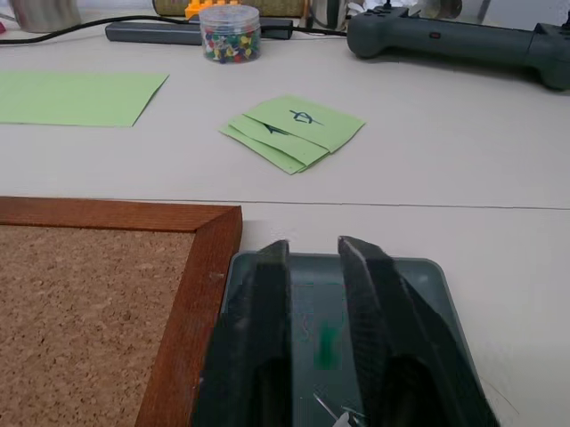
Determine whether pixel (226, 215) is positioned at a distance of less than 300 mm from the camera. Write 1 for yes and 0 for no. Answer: 1
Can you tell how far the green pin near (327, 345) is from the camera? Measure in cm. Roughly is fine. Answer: 12 cm
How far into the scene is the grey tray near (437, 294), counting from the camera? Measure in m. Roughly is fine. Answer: 0.14 m
